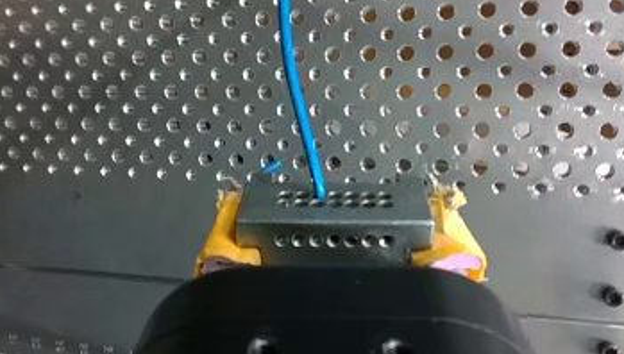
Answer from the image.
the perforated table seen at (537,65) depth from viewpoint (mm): 268
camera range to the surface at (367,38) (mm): 292
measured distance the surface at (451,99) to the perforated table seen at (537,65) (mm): 45
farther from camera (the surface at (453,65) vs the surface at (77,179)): surface at (77,179)
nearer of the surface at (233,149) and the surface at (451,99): surface at (451,99)
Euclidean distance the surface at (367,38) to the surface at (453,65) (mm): 48
